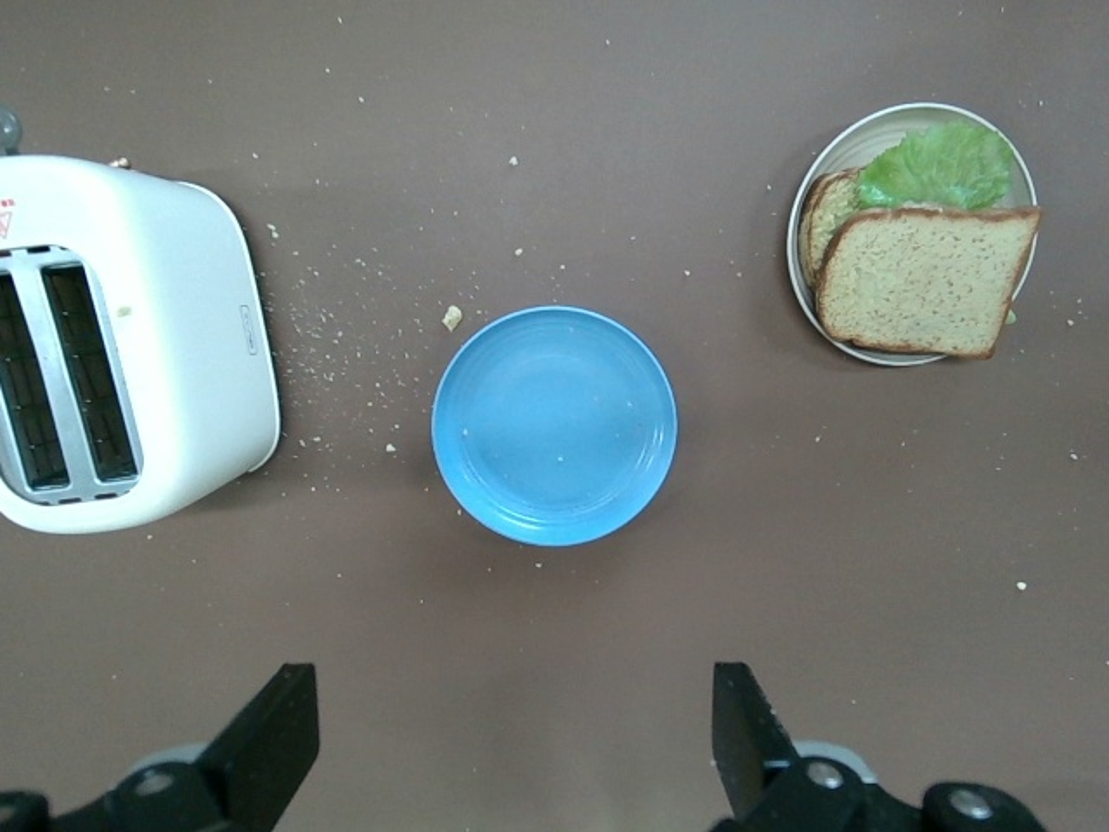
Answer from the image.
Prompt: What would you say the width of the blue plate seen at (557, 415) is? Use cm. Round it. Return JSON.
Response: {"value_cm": 20}

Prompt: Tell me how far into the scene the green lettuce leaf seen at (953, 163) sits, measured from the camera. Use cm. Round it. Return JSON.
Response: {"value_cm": 49}

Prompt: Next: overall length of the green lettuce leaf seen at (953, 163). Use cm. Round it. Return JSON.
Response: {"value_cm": 10}

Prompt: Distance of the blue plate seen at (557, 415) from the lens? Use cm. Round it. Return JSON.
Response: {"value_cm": 56}

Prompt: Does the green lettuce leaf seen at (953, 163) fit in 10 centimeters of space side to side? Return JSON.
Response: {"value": true}

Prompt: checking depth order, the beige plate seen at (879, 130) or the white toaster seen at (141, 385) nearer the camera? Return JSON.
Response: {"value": "white toaster"}

